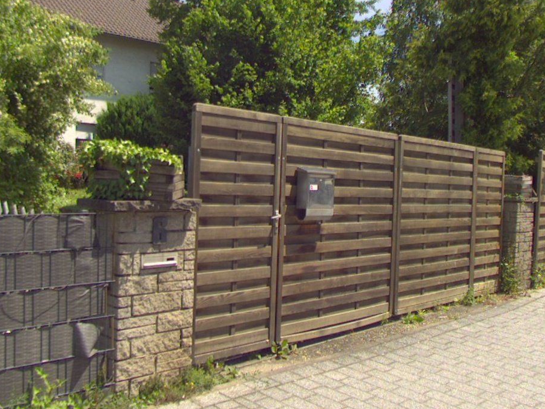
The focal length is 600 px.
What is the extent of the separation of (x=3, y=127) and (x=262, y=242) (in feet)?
13.9

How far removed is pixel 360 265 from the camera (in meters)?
5.77

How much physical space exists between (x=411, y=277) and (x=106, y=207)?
3.89 metres

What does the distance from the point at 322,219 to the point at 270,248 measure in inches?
27.4

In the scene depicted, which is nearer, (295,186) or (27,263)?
(27,263)

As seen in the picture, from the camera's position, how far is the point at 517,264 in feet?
27.1

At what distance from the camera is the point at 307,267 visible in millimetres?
5148

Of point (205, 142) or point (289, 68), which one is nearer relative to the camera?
point (205, 142)

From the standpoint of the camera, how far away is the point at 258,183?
4620 millimetres

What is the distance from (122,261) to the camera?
3.63m

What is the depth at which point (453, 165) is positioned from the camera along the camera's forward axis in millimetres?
7065

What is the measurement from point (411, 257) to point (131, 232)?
3687mm

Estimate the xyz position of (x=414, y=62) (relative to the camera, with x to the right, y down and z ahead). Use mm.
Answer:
(2315, -2240, 10018)

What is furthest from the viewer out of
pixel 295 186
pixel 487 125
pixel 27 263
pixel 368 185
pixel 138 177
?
pixel 487 125

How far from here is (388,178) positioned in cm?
606

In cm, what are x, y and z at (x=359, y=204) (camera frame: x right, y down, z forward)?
(81, 0, 568)

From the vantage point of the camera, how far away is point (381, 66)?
13.0 m

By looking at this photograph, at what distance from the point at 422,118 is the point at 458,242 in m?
3.07

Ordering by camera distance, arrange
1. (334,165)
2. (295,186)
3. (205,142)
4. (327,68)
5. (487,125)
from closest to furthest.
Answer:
(205,142), (295,186), (334,165), (487,125), (327,68)

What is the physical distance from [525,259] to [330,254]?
4.12 m

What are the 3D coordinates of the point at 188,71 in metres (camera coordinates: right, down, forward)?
(-1.93, -2.92, 13.43)

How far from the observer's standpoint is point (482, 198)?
25.4 feet

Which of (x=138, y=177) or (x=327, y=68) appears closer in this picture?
(x=138, y=177)
